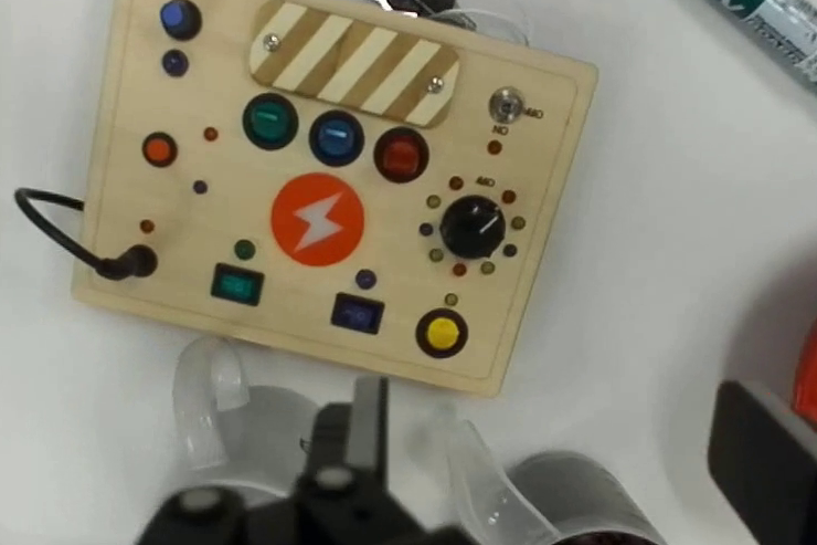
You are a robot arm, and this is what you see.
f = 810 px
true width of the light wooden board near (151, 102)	0.191 m
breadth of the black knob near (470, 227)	0.026 m
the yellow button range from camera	0.354 m
